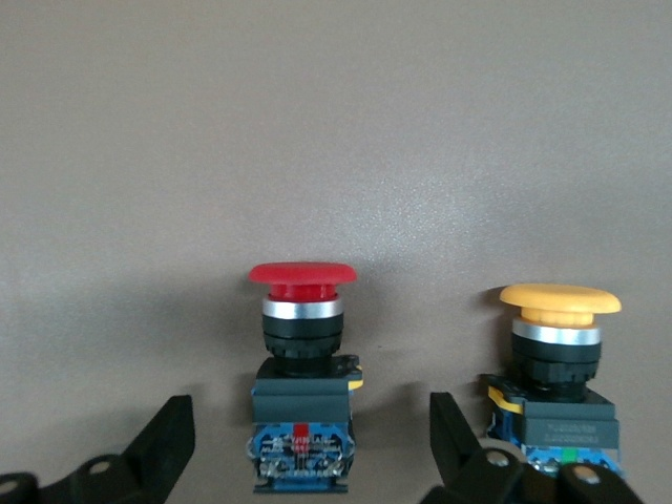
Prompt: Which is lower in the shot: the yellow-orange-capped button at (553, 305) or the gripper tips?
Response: The gripper tips

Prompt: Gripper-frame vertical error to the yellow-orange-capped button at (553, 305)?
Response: Up: 1.8 inches

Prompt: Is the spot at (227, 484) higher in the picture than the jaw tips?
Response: No

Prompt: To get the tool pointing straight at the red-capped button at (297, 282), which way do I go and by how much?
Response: Left: 0.1 inches and up: 2.1 inches

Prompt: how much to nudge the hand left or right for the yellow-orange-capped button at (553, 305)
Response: Right: 3.2 inches

